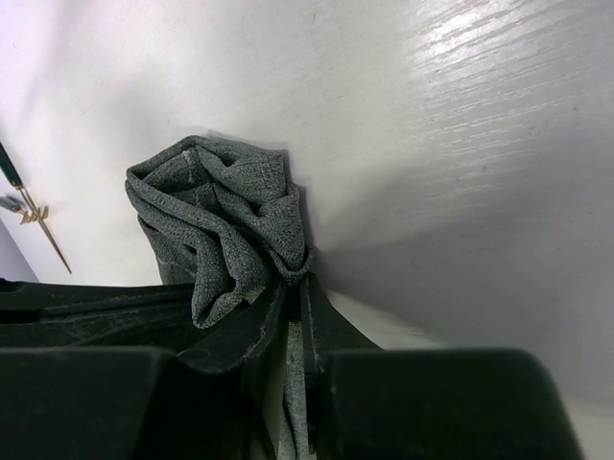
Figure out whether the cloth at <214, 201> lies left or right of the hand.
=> left
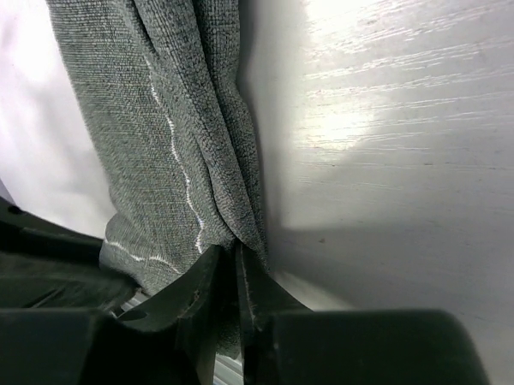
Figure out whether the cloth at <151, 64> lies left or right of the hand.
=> left
